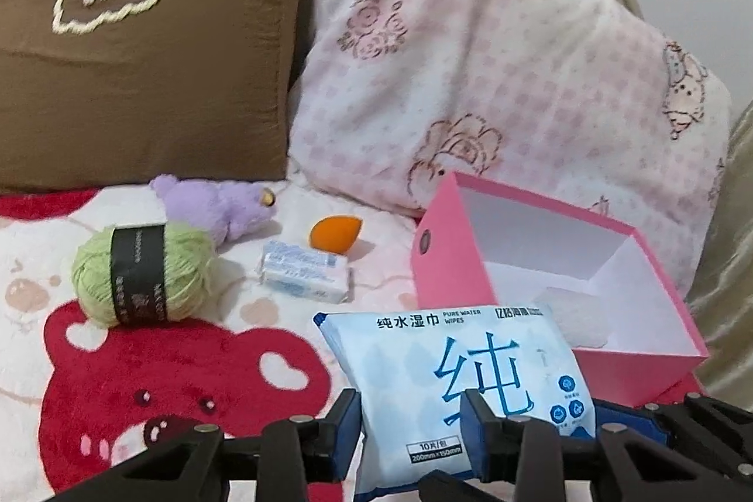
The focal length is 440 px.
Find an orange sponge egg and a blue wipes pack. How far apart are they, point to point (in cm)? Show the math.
Orange sponge egg: at (333, 233), depth ≈ 41.9 cm
Blue wipes pack: at (411, 365), depth ≈ 15.9 cm
Difference across the image ≈ 11.6 cm
Depth difference = 41.9 − 15.9 = 26.0 cm
Total distance = √(difference across the image² + depth difference²) = √(11.6² + 26.0²) = 28.5 cm
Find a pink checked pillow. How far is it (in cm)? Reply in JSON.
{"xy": [466, 54], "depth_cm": 42.8}
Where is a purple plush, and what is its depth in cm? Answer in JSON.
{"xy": [229, 210], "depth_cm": 38.4}
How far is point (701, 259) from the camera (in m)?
0.85
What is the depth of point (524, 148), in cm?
49.9
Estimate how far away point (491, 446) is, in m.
0.10
